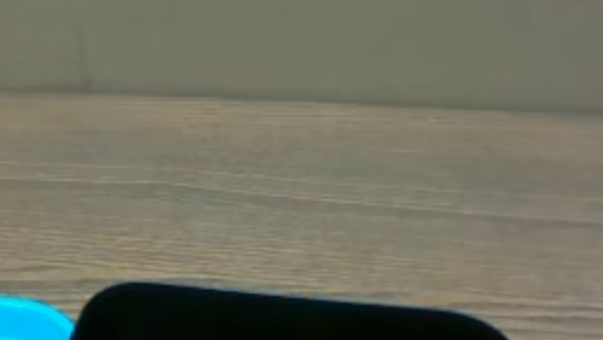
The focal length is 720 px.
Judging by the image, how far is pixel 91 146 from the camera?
0.542m

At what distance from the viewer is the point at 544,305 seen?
41.6 cm

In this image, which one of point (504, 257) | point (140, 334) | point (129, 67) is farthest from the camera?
point (129, 67)

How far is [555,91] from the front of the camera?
0.638 meters

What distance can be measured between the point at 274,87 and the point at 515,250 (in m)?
0.257

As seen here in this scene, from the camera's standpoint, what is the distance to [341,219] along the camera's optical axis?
0.475 m

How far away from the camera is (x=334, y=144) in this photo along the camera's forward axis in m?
0.570

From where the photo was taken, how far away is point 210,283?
0.407 meters

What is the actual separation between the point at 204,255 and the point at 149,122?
18.8 cm

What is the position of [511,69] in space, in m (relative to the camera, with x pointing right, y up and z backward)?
(0.170, 0.085, -0.627)

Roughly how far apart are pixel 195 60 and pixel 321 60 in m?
0.108

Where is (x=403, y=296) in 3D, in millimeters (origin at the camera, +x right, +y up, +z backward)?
(53, -68, -413)

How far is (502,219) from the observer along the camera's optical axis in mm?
489

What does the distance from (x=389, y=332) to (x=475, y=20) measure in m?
0.344

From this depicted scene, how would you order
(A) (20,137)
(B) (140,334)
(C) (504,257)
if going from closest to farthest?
1. (B) (140,334)
2. (C) (504,257)
3. (A) (20,137)

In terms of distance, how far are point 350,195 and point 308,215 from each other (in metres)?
0.041

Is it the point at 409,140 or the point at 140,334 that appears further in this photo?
the point at 409,140

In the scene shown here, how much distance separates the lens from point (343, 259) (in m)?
0.439

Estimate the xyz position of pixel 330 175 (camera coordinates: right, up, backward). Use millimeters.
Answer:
(18, -3, -524)

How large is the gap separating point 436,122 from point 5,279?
1.204 feet

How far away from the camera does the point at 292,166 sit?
0.534m

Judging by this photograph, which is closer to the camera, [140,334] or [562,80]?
[140,334]
